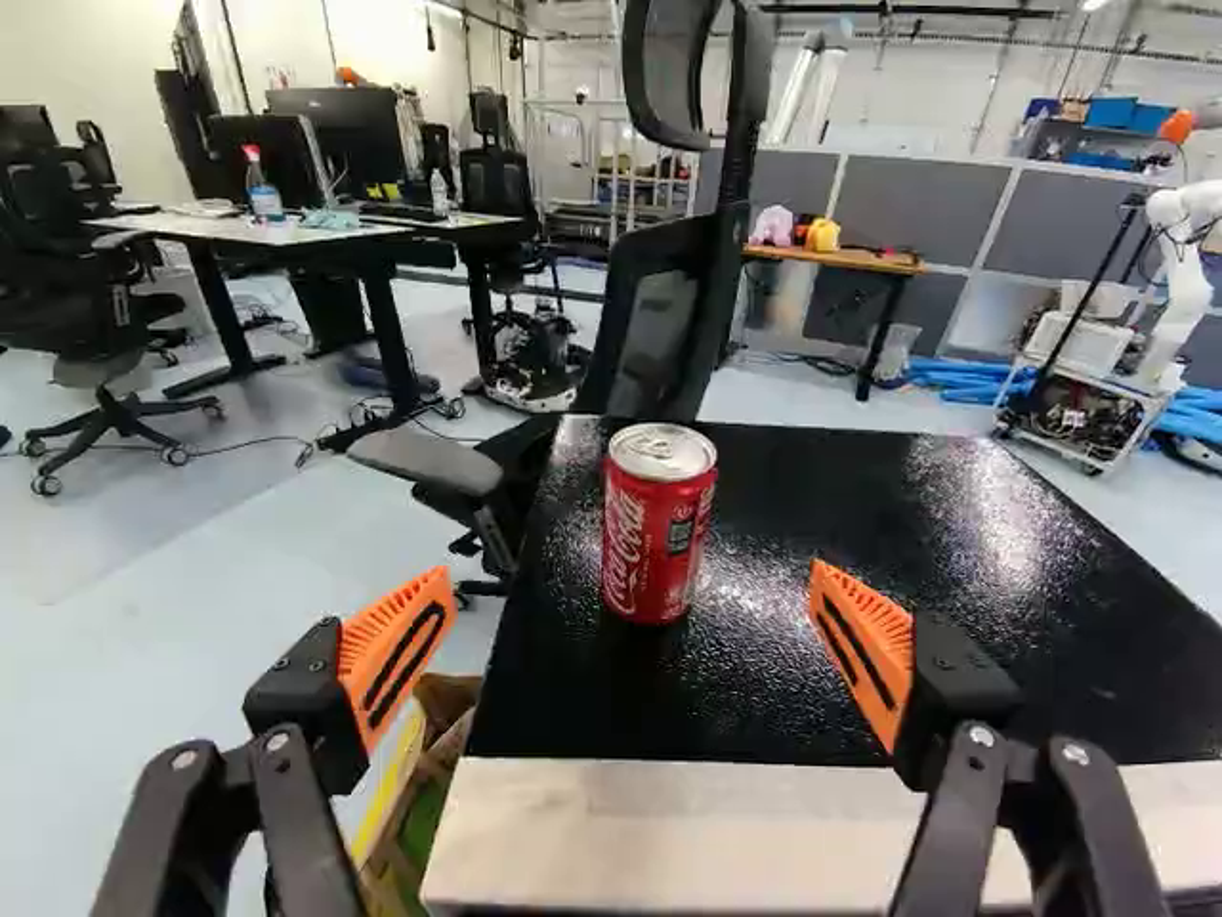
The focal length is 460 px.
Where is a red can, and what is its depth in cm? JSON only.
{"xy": [652, 545], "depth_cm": 23.2}
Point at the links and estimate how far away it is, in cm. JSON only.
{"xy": [957, 822], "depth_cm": 8.8}
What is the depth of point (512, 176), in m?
2.283
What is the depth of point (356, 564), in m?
1.400
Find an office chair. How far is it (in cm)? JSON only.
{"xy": [659, 325], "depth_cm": 62.2}
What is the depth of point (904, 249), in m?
2.607
